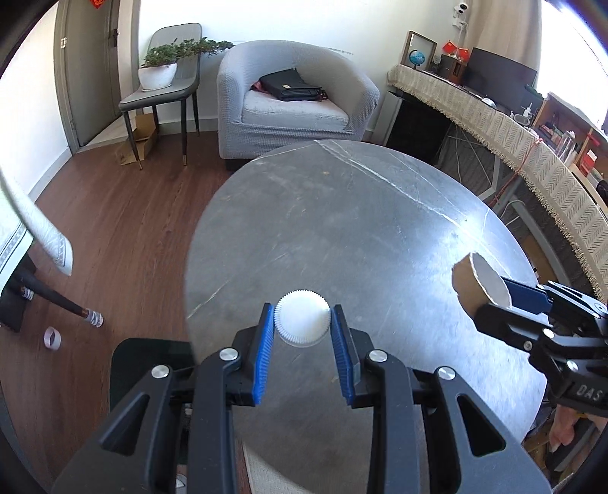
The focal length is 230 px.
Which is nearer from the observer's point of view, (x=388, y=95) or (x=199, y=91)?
(x=199, y=91)

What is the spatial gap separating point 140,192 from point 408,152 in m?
1.680

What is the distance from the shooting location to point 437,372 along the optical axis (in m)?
0.063

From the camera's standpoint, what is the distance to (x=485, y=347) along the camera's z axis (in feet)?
0.518

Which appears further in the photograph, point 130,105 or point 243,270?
point 130,105

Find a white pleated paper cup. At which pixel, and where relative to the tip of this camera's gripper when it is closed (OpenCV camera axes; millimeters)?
(302, 319), offset (1, 0, -12)

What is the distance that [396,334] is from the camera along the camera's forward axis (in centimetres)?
16.0

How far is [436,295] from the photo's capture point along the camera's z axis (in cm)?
18.8

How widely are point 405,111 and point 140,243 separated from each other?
1612 millimetres

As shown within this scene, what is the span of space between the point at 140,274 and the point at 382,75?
181.0 cm

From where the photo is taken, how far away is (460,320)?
174 millimetres

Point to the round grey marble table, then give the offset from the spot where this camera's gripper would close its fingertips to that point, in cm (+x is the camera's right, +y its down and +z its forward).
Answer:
[379,235], offset (7.8, -5.1, 9.3)

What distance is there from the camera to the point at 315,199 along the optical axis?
242mm

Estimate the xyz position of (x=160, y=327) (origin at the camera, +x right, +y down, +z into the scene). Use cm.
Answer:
(-43.2, 23.2, 59.3)

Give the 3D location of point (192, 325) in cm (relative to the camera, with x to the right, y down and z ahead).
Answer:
(-7.4, 5.0, 14.1)

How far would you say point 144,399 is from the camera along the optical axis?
0.162 ft

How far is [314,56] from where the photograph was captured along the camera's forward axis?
987mm

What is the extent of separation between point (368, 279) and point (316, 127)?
932mm

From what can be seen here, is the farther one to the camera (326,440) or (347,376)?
(326,440)
